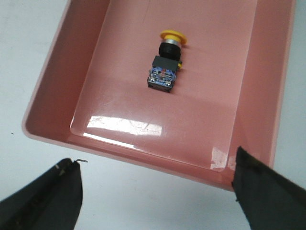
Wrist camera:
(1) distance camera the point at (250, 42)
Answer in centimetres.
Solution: About 34.5 cm
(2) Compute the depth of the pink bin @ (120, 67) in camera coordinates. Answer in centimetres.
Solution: About 33.8 cm
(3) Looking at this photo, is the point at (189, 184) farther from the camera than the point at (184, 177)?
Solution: Yes
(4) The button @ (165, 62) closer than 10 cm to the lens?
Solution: No
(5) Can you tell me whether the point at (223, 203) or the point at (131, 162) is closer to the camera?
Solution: The point at (131, 162)
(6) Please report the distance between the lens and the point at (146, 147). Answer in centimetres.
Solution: About 31.8 cm
